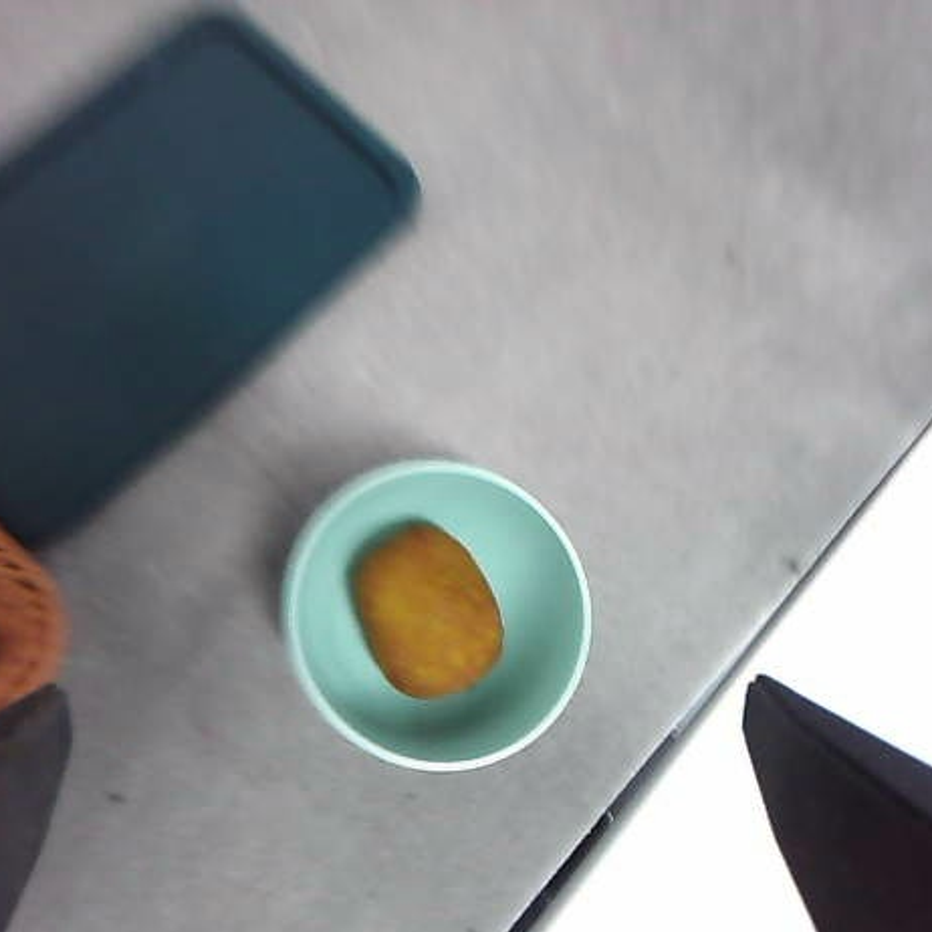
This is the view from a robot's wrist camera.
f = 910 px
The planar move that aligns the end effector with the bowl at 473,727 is 2.4 centimetres to the right and 15.1 centimetres down.
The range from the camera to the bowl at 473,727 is 37.2 centimetres.
